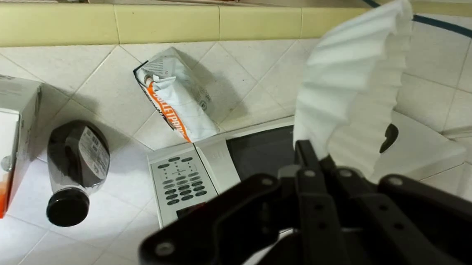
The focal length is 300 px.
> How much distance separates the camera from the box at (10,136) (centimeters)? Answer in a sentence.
From where the picture was taken, the box at (10,136) is about 33.3 cm away.
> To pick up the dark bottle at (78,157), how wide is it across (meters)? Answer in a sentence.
A gripper closing on the dark bottle at (78,157) needs an opening of about 0.078 m.
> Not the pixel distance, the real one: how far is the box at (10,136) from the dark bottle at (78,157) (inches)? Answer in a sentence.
The direct distance between the box at (10,136) and the dark bottle at (78,157) works out to 3.1 in.
